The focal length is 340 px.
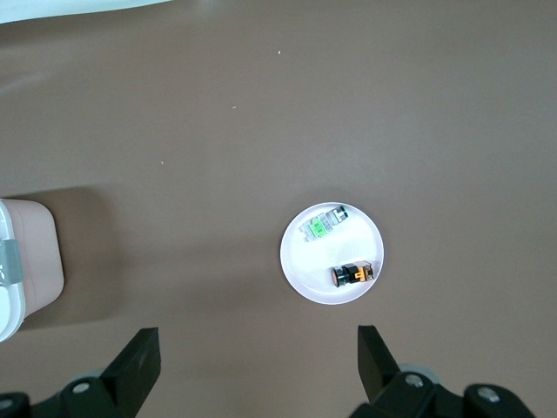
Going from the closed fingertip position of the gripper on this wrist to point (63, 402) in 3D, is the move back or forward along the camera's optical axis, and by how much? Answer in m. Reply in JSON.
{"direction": "back", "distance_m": 0.067}

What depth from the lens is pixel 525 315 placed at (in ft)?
2.014

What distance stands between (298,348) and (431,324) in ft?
0.825

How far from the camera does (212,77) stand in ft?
2.016

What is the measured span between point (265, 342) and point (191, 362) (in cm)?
14.6

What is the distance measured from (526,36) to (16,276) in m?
0.924

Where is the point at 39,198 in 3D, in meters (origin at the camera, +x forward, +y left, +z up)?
(0.635, 0.459, 0.022)

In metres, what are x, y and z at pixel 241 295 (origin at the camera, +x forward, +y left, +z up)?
(0.630, 0.073, -0.160)

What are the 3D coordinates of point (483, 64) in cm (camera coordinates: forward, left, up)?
(59.7, -36.4, 26.2)

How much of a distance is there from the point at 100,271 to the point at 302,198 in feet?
1.338

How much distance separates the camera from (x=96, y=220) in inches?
24.94

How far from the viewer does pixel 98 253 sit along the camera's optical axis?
636 mm

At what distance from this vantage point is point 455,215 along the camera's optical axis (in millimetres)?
610

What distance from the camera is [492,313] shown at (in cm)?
61.6

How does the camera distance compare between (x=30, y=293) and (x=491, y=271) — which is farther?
(x=491, y=271)

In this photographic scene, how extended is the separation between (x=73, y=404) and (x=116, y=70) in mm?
659

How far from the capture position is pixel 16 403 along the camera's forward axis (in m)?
0.096

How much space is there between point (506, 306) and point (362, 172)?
364 mm

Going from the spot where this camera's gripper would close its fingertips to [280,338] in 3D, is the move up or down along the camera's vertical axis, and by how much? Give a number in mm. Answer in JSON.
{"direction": "down", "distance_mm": 180}

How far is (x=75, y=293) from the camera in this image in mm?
641

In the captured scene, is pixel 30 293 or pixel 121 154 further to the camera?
pixel 121 154

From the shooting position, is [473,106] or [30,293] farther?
[473,106]

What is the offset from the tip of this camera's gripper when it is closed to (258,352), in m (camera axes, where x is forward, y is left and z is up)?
(0.470, 0.032, -0.208)

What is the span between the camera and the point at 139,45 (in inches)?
24.28

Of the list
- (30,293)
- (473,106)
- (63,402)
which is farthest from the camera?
(473,106)

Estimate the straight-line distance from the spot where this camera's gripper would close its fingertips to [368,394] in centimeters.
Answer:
5.8

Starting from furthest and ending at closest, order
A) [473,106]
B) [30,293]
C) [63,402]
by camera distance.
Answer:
1. [473,106]
2. [30,293]
3. [63,402]
